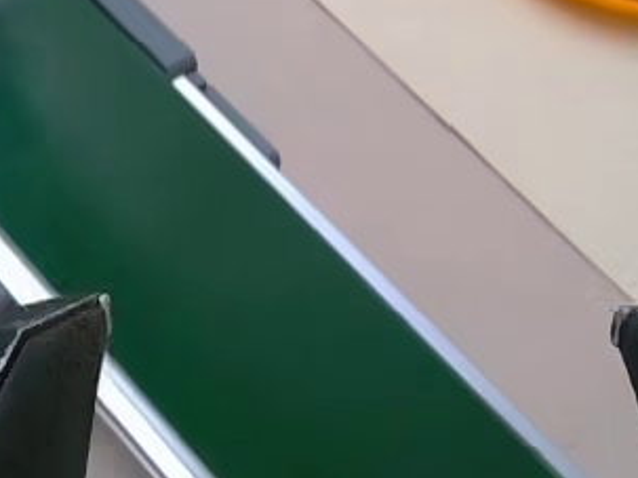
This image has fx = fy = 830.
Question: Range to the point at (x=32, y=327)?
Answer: approximately 78 mm

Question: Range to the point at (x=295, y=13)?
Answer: approximately 414 mm

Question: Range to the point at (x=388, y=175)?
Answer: approximately 375 mm

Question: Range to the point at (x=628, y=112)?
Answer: approximately 427 mm

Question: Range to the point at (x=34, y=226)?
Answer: approximately 250 mm

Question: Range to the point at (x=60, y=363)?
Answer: approximately 84 mm

